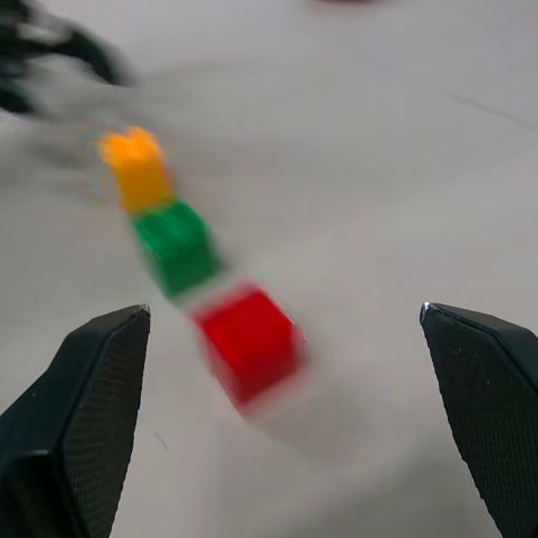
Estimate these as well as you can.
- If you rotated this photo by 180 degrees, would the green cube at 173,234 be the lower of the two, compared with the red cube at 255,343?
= yes
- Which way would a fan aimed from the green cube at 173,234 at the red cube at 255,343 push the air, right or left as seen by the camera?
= right
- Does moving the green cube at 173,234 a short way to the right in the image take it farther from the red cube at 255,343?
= no
